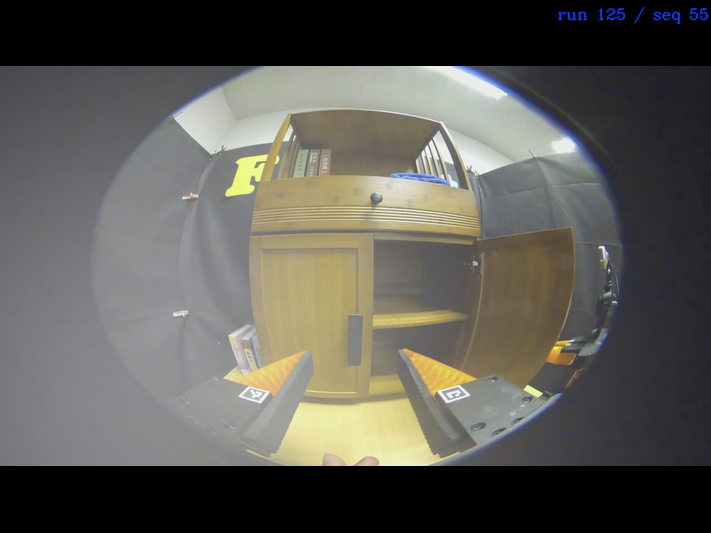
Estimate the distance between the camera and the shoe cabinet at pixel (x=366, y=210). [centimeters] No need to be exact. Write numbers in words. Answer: Thirty-seven centimetres.
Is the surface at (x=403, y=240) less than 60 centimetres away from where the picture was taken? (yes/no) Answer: Yes.
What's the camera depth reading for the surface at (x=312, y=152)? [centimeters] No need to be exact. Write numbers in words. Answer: Fifty-seven centimetres.
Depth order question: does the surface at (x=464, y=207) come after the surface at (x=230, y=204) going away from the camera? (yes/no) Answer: No.
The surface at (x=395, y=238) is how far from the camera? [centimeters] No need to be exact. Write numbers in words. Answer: Thirty-eight centimetres.
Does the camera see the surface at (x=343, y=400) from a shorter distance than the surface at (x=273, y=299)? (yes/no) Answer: No.
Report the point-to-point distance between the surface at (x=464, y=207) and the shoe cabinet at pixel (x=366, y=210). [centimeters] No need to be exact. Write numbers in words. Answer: Twenty-six centimetres.
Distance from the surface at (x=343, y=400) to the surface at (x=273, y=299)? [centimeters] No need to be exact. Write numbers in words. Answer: Forty-five centimetres.
